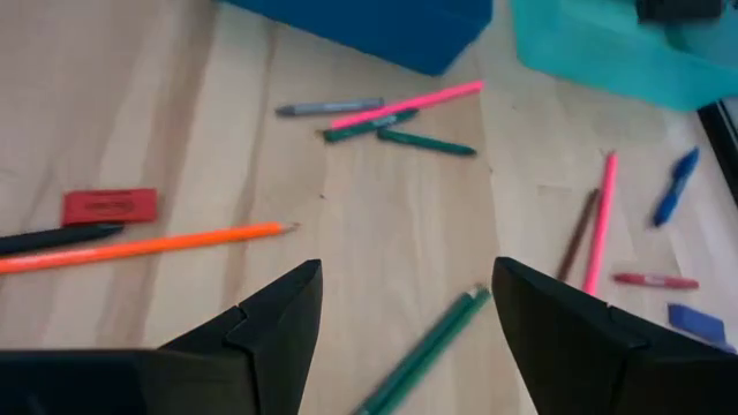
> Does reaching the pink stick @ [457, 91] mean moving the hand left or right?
Confirmed: right.
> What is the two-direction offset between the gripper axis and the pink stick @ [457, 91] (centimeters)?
The gripper should go 6.7 cm to the right and 3.7 cm up.
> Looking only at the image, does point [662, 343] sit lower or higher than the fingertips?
In the image, point [662, 343] appears lower than the fingertips.
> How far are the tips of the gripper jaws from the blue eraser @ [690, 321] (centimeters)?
It's 33.4 cm.
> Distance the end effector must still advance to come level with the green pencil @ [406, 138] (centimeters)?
Around 20.6 cm to go.
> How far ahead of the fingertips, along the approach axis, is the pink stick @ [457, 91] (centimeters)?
About 26.0 cm, forward only.
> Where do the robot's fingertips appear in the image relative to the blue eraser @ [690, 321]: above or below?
In the image, the robot's fingertips are above the blue eraser @ [690, 321].
